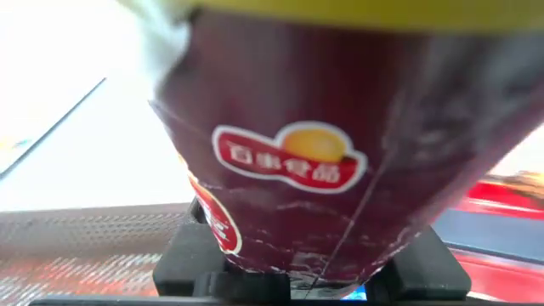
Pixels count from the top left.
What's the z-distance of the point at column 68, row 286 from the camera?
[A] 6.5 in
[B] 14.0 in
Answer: [B]
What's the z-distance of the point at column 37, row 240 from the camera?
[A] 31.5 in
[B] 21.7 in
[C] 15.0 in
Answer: [C]
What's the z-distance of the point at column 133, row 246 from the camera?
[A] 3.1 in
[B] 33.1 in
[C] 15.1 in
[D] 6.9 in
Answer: [C]
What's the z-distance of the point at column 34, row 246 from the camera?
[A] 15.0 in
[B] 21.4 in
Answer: [A]
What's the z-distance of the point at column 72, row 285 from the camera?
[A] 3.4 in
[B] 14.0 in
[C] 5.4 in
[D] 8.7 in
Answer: [B]
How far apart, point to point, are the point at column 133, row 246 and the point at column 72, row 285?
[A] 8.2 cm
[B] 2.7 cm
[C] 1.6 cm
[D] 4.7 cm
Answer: [A]
